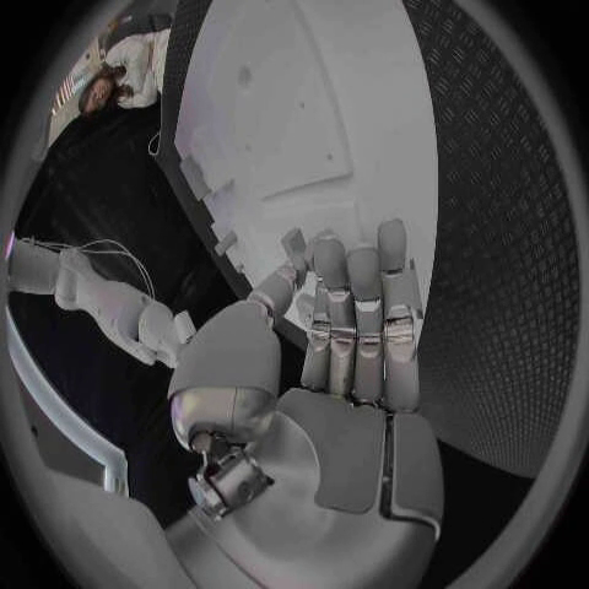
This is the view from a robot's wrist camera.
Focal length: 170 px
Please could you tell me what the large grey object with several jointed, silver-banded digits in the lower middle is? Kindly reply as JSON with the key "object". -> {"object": "robotic hand"}
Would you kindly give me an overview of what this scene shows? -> A grey robotic hand with metallic joints reaches toward a pale panel-like surface, seen through a round, wide-angle view. Another robotic arm or hand with thin cables is visible on the left, and a person with long hair and a light top appears in the upper left. The surroundings are mostly black, white and grey.
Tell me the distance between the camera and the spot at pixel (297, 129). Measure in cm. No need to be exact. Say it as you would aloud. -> nine centimetres
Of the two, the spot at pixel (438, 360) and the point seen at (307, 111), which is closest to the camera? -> the point seen at (307, 111)
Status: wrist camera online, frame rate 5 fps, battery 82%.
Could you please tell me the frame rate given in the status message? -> 5 fps
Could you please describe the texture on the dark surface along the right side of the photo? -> It is covered in a regular, repeating pattern of small, short raised-looking marks.
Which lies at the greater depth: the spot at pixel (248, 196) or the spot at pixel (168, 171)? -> the spot at pixel (168, 171)
